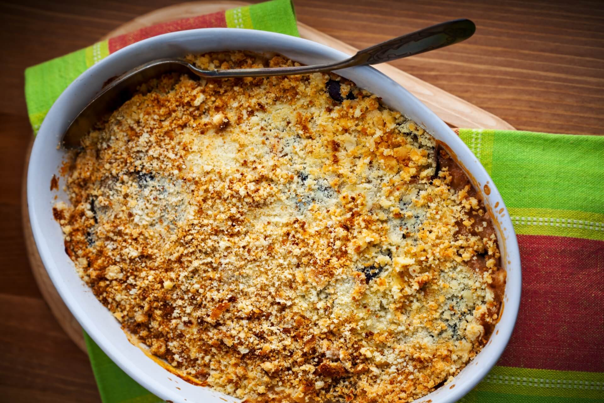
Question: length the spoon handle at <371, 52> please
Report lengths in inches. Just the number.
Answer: 5.5

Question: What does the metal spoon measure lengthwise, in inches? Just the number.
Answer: 8.8

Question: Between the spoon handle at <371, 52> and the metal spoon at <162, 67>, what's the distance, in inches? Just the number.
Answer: 4.6

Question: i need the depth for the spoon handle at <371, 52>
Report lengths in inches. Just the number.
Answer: 11.4

